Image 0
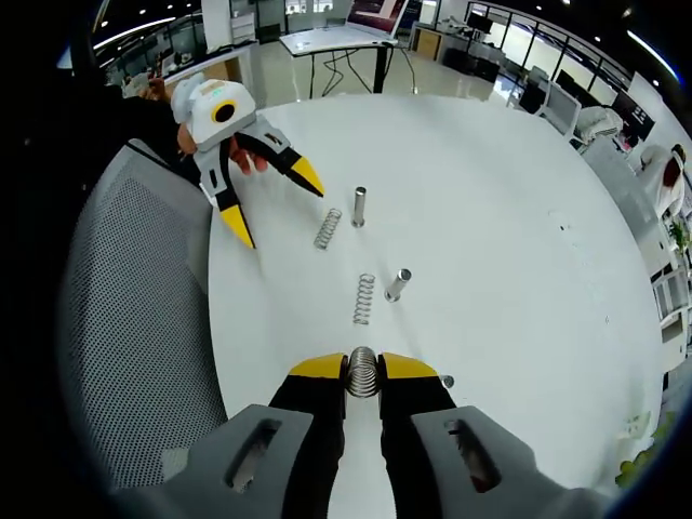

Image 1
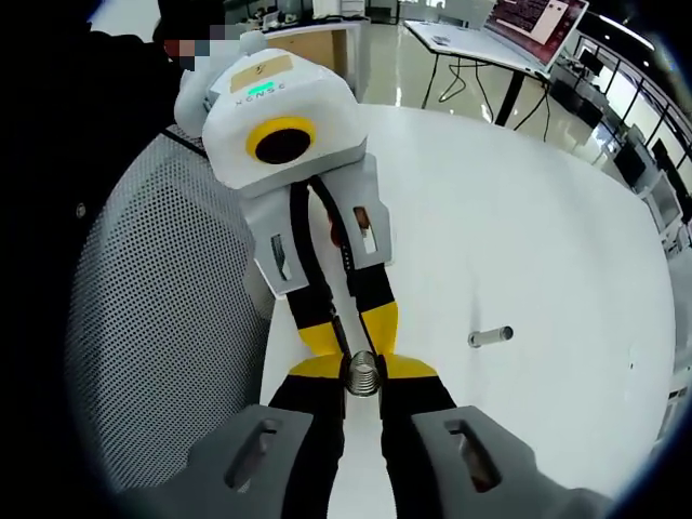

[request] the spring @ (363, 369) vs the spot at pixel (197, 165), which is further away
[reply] That would be the spot at pixel (197, 165).
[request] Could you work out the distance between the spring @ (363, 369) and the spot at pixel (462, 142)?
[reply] Roughly 14.2 inches.
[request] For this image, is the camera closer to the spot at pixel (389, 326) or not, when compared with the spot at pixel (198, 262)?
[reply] Yep
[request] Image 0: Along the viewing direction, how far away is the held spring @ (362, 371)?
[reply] Approximately 4.1 inches.
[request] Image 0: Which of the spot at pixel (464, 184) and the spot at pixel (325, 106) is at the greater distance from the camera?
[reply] The spot at pixel (325, 106).
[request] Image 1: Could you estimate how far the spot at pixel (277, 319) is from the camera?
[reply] The depth is 8.3 inches.
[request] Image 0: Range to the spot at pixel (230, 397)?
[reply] It's roughly 7.1 inches from the lens.
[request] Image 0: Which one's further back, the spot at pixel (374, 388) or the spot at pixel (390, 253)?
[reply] The spot at pixel (390, 253) is more distant.
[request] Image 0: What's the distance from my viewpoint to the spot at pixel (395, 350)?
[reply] Looks like 8.4 inches.
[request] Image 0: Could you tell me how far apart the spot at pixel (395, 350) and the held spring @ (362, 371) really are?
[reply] They're about 4.9 inches apart.
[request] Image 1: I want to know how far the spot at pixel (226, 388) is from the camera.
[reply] It's roughly 6.9 inches from the lens.
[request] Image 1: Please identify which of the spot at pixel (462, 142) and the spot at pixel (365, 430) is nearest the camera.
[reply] the spot at pixel (365, 430)
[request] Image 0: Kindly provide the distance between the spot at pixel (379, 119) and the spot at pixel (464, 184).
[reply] I get 9.0 inches.
